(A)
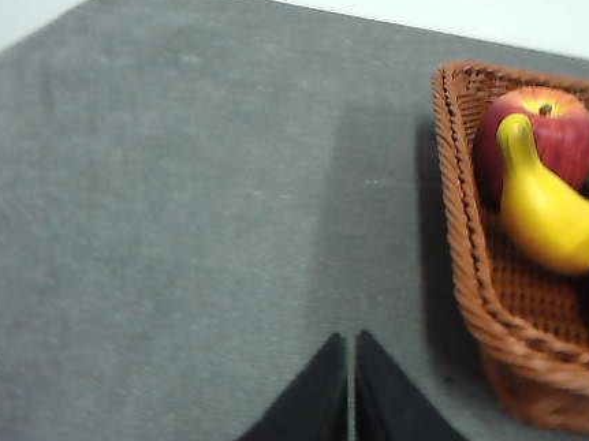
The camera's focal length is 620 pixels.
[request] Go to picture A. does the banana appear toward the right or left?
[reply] Right.
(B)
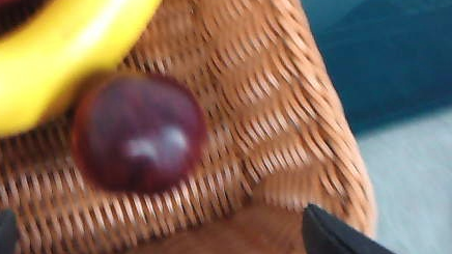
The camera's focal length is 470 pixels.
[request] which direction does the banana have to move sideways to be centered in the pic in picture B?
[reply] Right.
